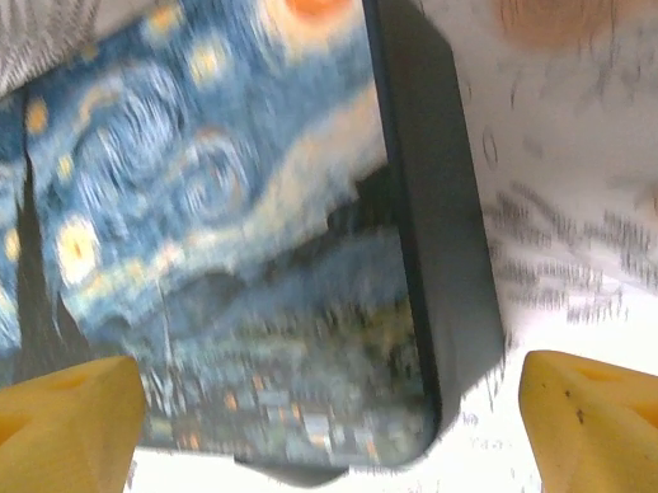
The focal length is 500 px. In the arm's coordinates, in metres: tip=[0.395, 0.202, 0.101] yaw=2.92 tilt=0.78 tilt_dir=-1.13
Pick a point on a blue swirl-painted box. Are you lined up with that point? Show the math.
Blue swirl-painted box: pixel (196, 193)
Going straight down, the gripper lands at: (361, 365)
Offset right in the picture ≈ -0.047 m
Offset up in the picture ≈ 0.041 m
Picture right, in the arm's axes = (cos(yaw), sin(yaw)) = (cos(2.92), sin(2.92)) = (-0.976, 0.220)
Picture up, in the arm's axes = (-sin(yaw), cos(yaw)) = (-0.220, -0.976)
Move = offset right × picture right + offset up × picture up = -0.047 × (-0.976, 0.220) + 0.041 × (-0.220, -0.976) = (0.037, -0.050) m
New position = tip + move = (0.395, 0.202) + (0.037, -0.050) = (0.432, 0.152) m
Distance to move = √(0.037² + (-0.050)²) = 0.062 m
Lined up (within 0.02 m)? 0.062 ≥ 0.02, so no
